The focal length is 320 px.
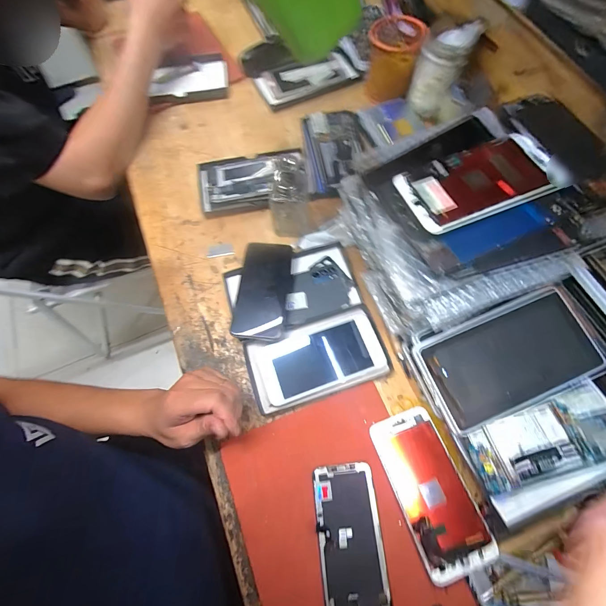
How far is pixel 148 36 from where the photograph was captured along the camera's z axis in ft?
1.79

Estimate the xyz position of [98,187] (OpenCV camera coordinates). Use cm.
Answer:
(-32.7, -18.4, 50.6)

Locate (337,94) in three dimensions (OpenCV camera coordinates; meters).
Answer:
(0.065, -0.393, 0.597)

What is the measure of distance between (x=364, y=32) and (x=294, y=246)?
471 mm

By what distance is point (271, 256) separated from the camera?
459mm

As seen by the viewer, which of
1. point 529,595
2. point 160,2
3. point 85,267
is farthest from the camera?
point 85,267

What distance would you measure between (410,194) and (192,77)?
536 millimetres

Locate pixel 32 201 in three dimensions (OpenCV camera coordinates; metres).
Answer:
(-0.463, -0.173, 0.541)

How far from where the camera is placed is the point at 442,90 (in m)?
0.51

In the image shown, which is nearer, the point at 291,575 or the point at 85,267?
the point at 291,575

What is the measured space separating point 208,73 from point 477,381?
0.70 m

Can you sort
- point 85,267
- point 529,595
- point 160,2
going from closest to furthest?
point 529,595, point 160,2, point 85,267

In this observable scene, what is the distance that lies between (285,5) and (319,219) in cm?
27.5

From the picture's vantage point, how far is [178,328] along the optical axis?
16.94 inches

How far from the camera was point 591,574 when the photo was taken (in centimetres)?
16.8

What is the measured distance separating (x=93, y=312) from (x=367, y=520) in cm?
105.8

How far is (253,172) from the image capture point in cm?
50.2

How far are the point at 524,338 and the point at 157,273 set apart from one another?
0.48 m

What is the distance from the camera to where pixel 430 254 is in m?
0.31

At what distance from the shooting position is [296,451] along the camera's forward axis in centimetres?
36.9

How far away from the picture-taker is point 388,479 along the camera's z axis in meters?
0.36

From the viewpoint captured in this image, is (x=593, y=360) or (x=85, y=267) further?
(x=85, y=267)

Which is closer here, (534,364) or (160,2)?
(534,364)
